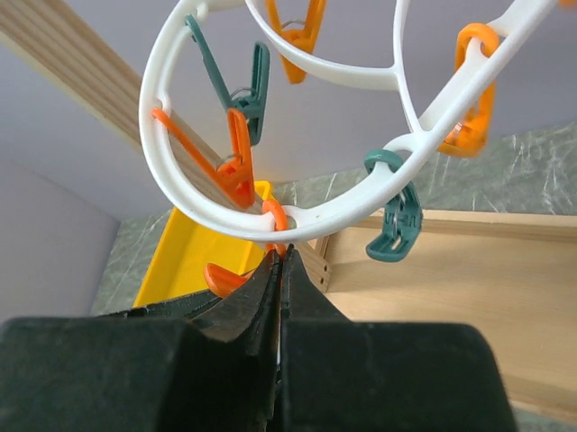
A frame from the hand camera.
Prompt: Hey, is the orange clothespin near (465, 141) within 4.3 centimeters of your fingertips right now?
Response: No

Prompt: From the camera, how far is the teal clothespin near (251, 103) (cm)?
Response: 17.6 centimeters

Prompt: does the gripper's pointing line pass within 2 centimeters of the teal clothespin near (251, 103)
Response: No

